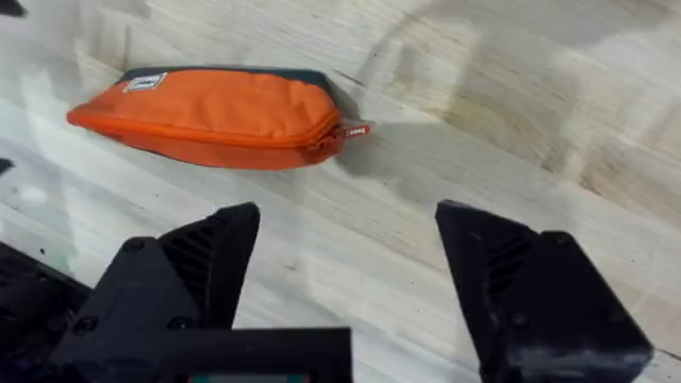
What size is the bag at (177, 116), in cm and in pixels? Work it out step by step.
Actual size: about 21.8 cm
Opposite edges: (68, 113), (339, 121)
Size in the image = sqrt((339 - 68)^2 + (121 - 113)^2) = 271 px
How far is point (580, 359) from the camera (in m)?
0.098
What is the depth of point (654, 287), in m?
0.345
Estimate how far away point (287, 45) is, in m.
0.344
